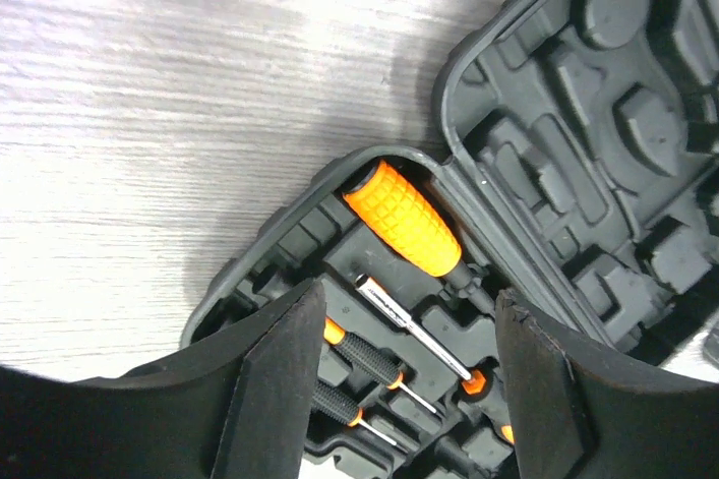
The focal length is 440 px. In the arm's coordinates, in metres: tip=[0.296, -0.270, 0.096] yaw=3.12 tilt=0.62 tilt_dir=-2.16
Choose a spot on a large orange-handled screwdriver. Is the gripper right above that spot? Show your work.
Large orange-handled screwdriver: at (390, 203)
Going straight down, the gripper lands at: (364, 243)
Offset right in the picture ≈ 0.009 m
Offset up in the picture ≈ 0.021 m
Picture right, in the arm's axes = (cos(yaw), sin(yaw)) = (cos(3.12), sin(3.12)) = (-1.000, 0.022)
Picture up, in the arm's axes = (-sin(yaw), cos(yaw)) = (-0.022, -1.000)
Move = offset right * picture right + offset up * picture up = 0.009 * (-1.000, 0.022) + 0.021 * (-0.022, -1.000) = (-0.009, -0.021) m
Goal = tip + move = (0.296, -0.270) + (-0.009, -0.021) = (0.287, -0.291) m
Distance to move = sqrt((-0.009)^2 + (-0.021)^2) = 0.023 m
Lined up (within 0.02 m)? 0.023 >= 0.02, so no
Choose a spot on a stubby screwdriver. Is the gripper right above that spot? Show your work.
Stubby screwdriver: at (359, 351)
Going straight down, the gripper lands at: (364, 243)
Offset right in the picture ≈ -0.005 m
Offset up in the picture ≈ -0.056 m
Picture right, in the arm's axes = (cos(yaw), sin(yaw)) = (cos(3.12), sin(3.12)) = (-1.000, 0.022)
Picture up, in the arm's axes = (-sin(yaw), cos(yaw)) = (-0.022, -1.000)
Move = offset right * picture right + offset up * picture up = -0.005 * (-1.000, 0.022) + (-0.056) * (-0.022, -1.000) = (0.006, 0.056) m
Goal = tip + move = (0.296, -0.270) + (0.006, 0.056) = (0.302, -0.214) m
Distance to move = sqrt(0.006^2 + 0.056^2) = 0.056 m
Lined up (within 0.02 m)? 0.056 >= 0.02, so no
